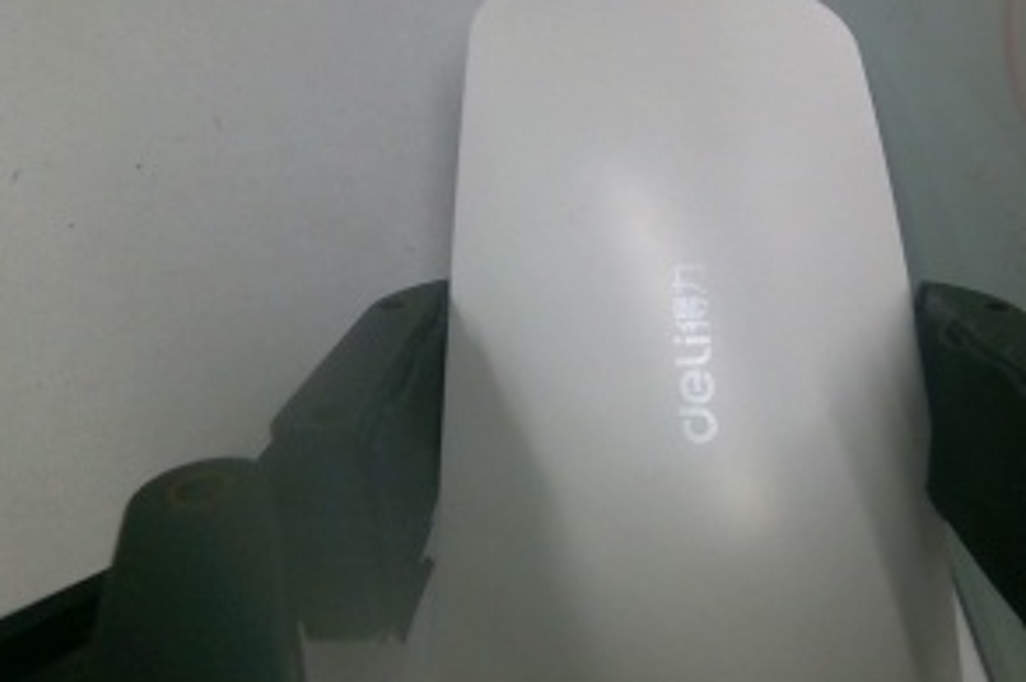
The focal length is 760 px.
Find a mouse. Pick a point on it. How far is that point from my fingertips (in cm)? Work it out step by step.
Where the fingertips would meet: pixel (678, 330), depth ≈ 11.2 cm
Mouse: pixel (688, 533), depth ≈ 7.7 cm
Forward = object depth − fingertip depth = 7.7 − 11.2 = -3.5 cm
Right of the fingertips ≈ -0.2 cm
Down from the fingertips ≈ 1.8 cm
Straight-line distance = √(forward² + right² + down²) = √((-3.5)² + (-0.2)² + 1.8²) = 3.9 cm
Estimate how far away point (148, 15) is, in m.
0.138
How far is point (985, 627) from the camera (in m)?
0.096
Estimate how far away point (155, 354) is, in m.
0.118
